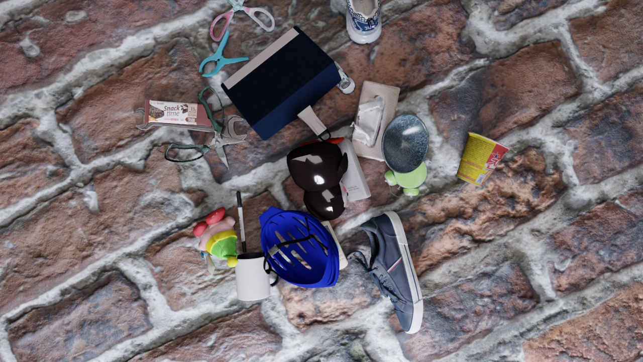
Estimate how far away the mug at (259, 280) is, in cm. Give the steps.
Edge pixels: (256, 252), (256, 300)
Actual size parallel to the image plane ~ 11.5 cm
Apparent size = 300 - 252 = 48 px
Focal length ~ 460 px
Depth = focal length * actual size / apparent size = 460 * 11.5 / 48 = 110.2 cm
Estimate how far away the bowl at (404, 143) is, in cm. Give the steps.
Edge pixels: (404, 113), (404, 173)
Actual size parallel to the image plane ~ 13.8 cm
Apparent size = 173 - 113 = 60 px
Depth = focal length * actual size / apparent size = 460 * 13.8 / 60 = 105.8 cm
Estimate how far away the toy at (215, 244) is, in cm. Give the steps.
Edge pixels: (213, 211), (232, 268)
Actual size parallel to the image plane ~ 14.0 cm
Apparent size = sqrt((232 - 213)**2 + (268 - 211)**2) = 60 px
Depth = focal length * actual size / apparent size = 460 * 14.0 / 60 = 107.3 cm
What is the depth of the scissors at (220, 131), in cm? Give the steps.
Edge pixels: (211, 86), (166, 160)
Actual size parallel to the image plane ~ 20.4 cm
Apparent size = sqrt((211 - 166)**2 + (160 - 86)**2) = 87 px
Depth = focal length * actual size / apparent size = 460 * 20.4 / 87 = 107.9 cm
